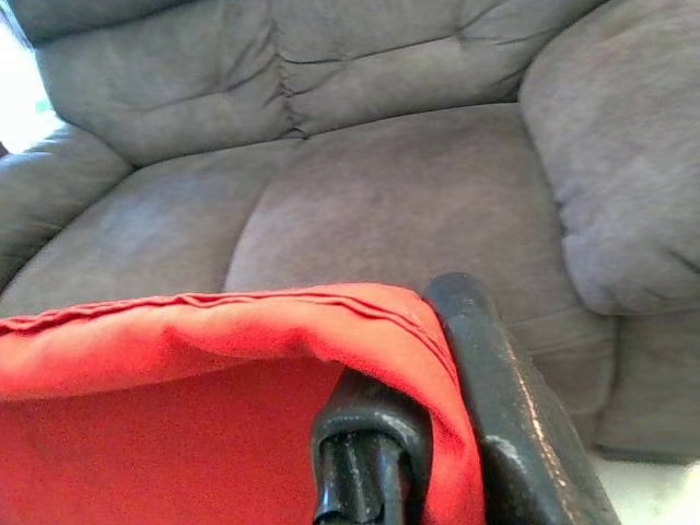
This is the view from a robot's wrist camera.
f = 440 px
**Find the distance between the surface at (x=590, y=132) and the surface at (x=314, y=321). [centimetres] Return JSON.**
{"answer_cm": 54.9}

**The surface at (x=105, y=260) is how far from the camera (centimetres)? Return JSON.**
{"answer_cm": 74.1}

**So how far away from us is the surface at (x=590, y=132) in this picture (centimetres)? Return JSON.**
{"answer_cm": 50.7}

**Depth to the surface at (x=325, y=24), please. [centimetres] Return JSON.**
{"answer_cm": 86.1}

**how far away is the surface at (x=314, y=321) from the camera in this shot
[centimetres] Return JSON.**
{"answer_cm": 6.4}

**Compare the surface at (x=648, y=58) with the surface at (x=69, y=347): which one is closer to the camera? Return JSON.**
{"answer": "surface at (x=69, y=347)"}

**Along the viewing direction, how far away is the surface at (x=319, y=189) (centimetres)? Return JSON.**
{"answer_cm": 69.9}

